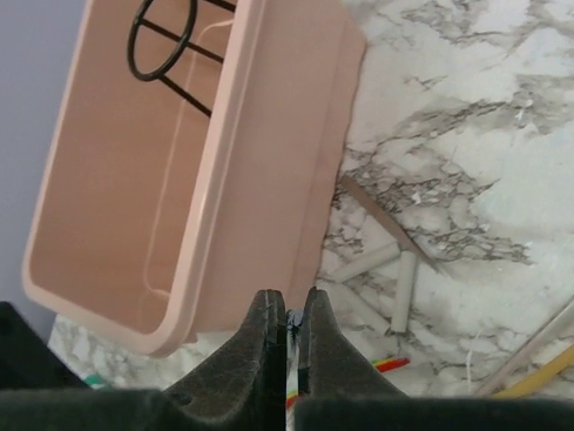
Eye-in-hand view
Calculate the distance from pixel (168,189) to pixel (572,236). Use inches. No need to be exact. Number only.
14
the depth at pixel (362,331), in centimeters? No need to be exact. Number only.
37
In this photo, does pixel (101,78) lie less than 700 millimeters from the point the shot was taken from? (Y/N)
Y
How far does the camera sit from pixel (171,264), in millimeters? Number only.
487
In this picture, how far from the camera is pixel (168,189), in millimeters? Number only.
491
